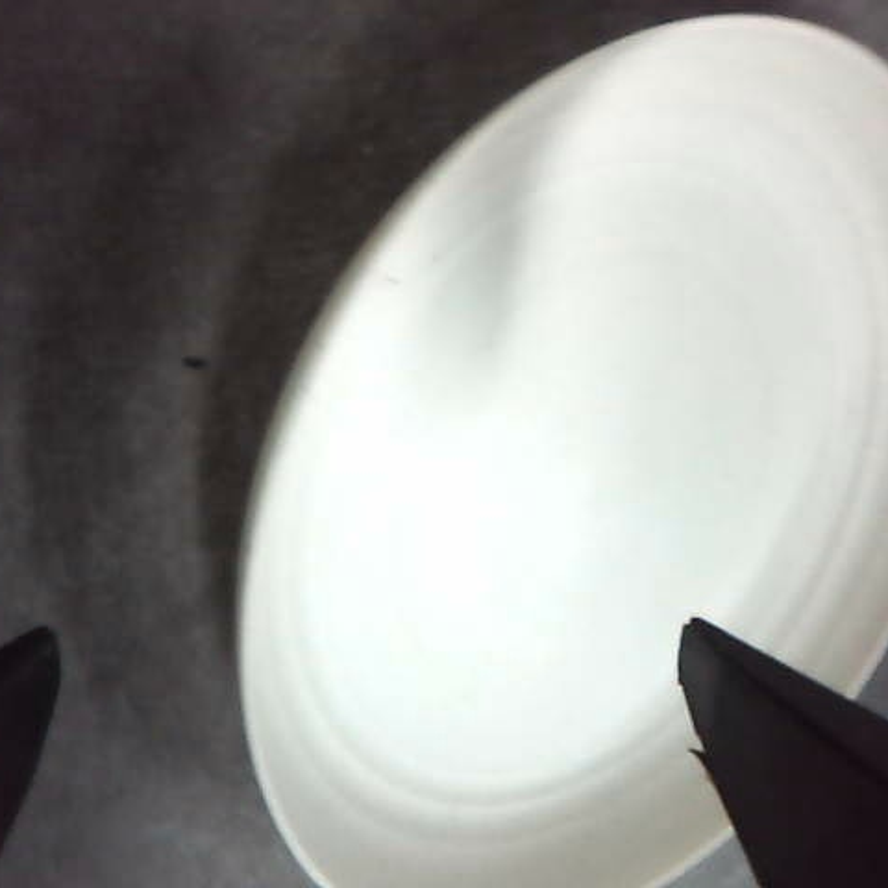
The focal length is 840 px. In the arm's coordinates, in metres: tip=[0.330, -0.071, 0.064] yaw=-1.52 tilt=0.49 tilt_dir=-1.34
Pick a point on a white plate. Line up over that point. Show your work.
White plate: at (615, 393)
Spot straight below the gripper: (282, 555)
Gap right in the picture: about 0.085 m
Gap up in the picture: about 0.020 m
Picture right, in the arm's axes = (cos(yaw), sin(yaw)) = (cos(-1.52), sin(-1.52)) = (0.051, -0.999)
Picture up, in the arm's axes = (-sin(yaw), cos(yaw)) = (0.999, 0.051)
Move = gap right * picture right + gap up * picture up = 0.085 * (0.051, -0.999) + 0.020 * (0.999, 0.051) = (0.024, -0.084) m
New position = tip + move = (0.330, -0.071) + (0.024, -0.084) = (0.354, -0.155) m
Distance to move = sqrt(0.024^2 + (-0.084)^2) = 0.087 m
Lined up already (within 0.02 m)? 0.087 >= 0.02, so no
